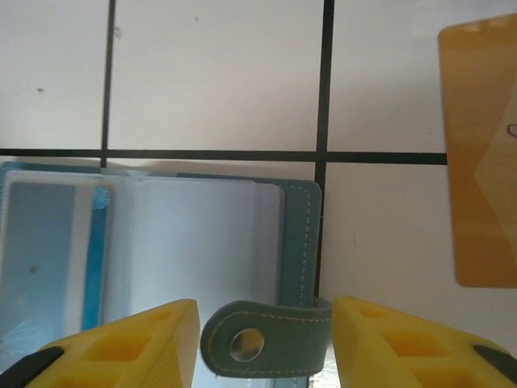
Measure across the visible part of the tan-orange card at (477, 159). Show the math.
Actual size ≈ 8.6 cm
Edge pixels: (477, 21), (477, 287)
Size in the image = 287 - 21 = 266 px
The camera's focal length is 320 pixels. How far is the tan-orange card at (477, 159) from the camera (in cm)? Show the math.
Depth = focal length · actual size / size in the image = 320 · 8.6 / 266 = 10.3 cm
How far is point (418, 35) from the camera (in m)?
0.108
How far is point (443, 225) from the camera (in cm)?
10.5
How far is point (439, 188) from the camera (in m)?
0.106
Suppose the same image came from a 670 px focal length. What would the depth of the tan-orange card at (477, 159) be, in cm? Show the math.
Depth = focal length · actual size / size in the image = 670 · 8.6 / 266 = 21.7 cm
